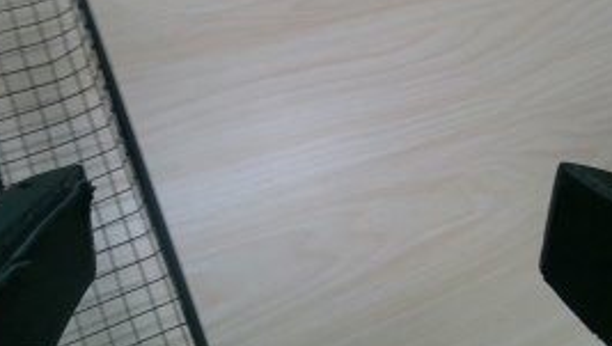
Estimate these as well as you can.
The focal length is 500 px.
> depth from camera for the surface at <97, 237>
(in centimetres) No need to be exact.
29 cm
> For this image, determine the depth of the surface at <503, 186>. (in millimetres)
379 mm
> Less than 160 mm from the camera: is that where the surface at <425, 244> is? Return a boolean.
False
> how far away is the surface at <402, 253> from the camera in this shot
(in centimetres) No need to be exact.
34 cm
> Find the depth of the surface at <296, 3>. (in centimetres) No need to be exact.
37 cm
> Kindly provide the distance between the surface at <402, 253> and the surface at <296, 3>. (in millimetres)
198 mm
